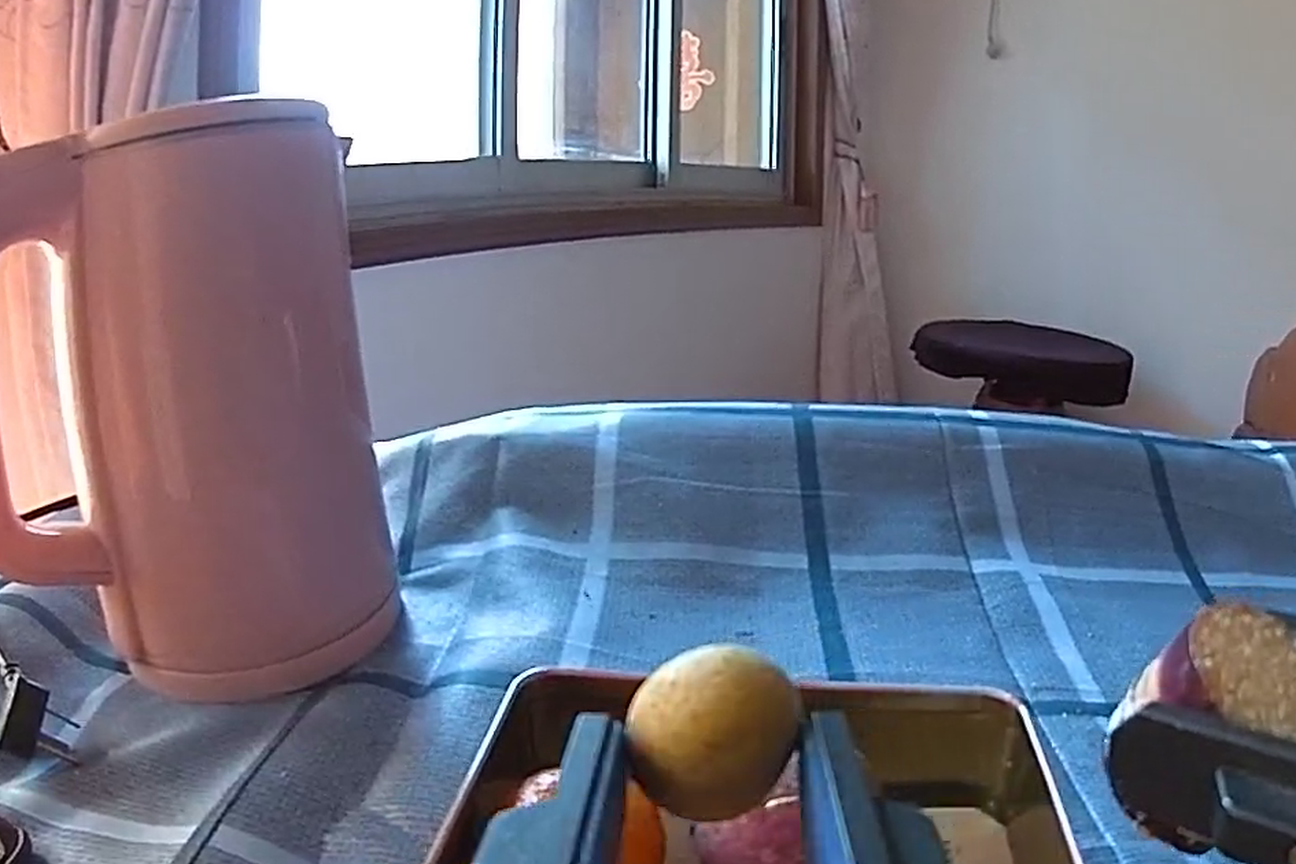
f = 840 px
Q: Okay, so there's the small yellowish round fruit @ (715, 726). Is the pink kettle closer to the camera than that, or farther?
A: farther
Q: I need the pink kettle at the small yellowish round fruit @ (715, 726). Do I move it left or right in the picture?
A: right
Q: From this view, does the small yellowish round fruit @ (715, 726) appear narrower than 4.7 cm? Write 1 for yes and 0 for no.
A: 1
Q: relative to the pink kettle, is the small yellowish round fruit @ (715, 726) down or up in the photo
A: down
